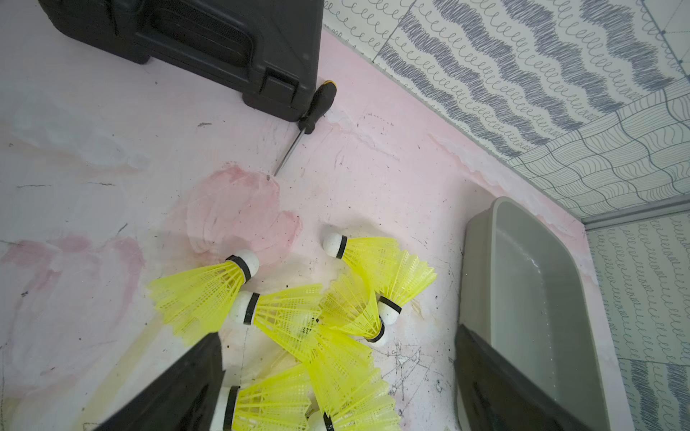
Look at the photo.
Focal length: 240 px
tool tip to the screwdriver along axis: 0.283 m
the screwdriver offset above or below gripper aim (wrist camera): 0.064 m up
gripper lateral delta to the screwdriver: 0.023 m to the left
